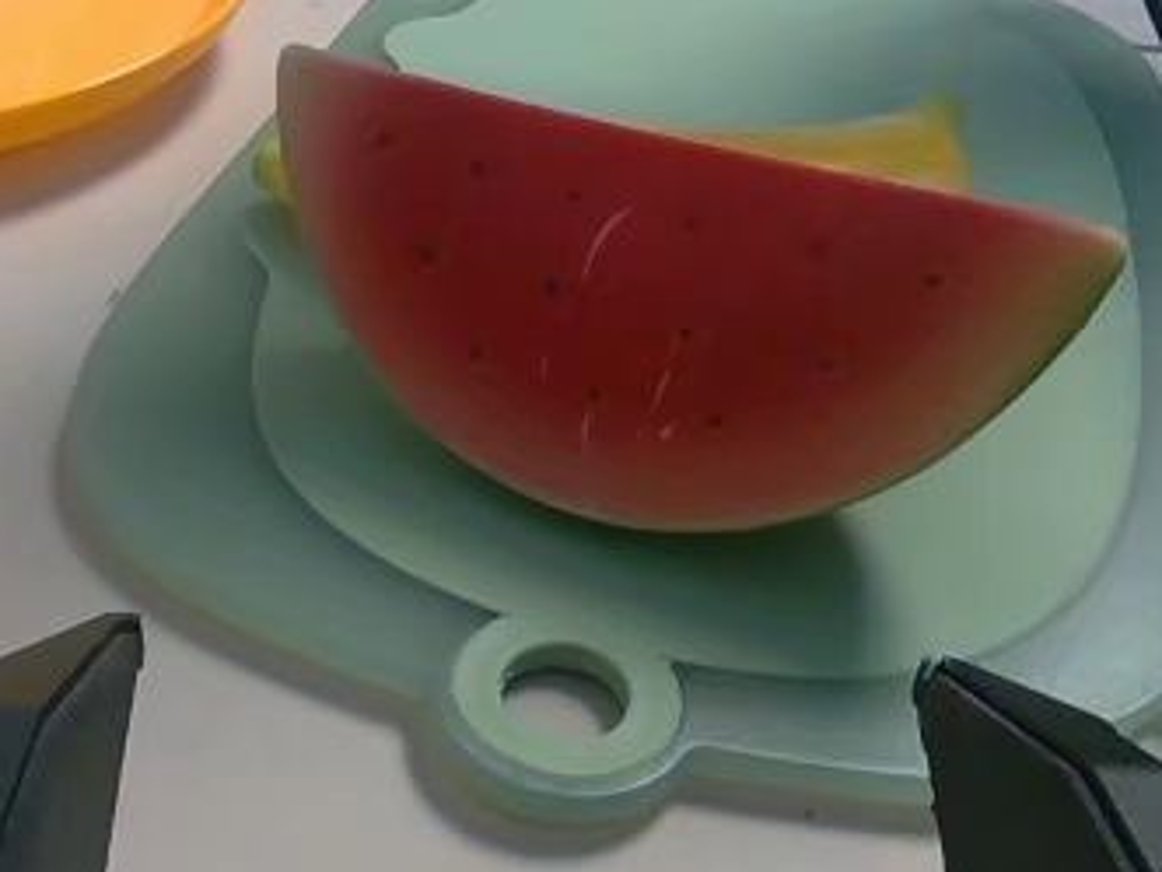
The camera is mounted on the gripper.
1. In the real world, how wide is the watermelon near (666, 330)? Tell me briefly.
About 6.1 cm.
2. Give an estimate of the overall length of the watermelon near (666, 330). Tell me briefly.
Approximately 11.6 cm.
